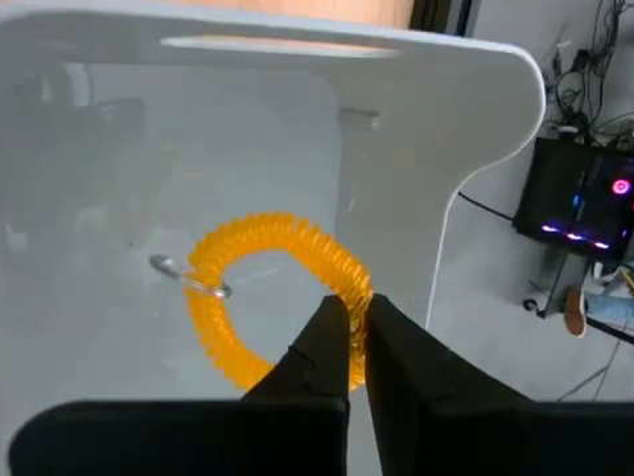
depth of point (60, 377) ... 14 cm
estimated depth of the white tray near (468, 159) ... 14 cm
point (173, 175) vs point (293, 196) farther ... Point (293, 196)
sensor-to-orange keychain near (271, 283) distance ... 19 cm
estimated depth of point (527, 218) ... 194 cm
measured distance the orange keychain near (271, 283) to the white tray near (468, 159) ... 10 cm
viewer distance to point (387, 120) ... 16 cm
